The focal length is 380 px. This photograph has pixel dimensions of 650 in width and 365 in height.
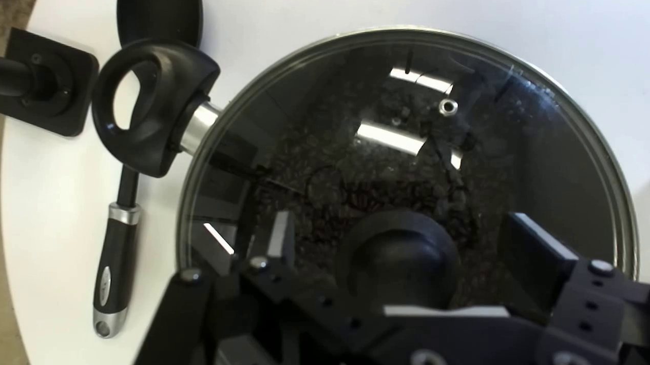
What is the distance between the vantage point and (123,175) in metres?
0.317

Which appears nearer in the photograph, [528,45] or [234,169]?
[234,169]

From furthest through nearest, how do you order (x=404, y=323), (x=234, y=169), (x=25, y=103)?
(x=25, y=103), (x=234, y=169), (x=404, y=323)

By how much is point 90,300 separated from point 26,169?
135 mm

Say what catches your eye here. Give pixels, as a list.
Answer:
- knob (401, 254)
- lid (324, 146)

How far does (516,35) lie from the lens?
296 mm

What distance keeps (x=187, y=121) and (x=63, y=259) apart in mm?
235

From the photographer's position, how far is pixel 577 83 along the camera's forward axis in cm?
29.5

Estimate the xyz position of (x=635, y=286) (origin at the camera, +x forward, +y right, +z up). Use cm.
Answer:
(11.3, 9.3, -3.1)

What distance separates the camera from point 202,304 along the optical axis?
9.6cm

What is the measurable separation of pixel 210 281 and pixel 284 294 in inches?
0.89

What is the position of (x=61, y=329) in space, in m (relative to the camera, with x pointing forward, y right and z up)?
(0.361, -0.252, -0.142)

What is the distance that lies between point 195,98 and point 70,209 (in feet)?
0.708

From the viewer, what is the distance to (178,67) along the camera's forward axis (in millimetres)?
219

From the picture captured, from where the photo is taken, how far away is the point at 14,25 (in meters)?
0.342

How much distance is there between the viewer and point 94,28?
1.082 feet

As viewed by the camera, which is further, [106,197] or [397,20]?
[106,197]

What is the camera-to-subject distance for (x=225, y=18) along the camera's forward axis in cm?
31.7
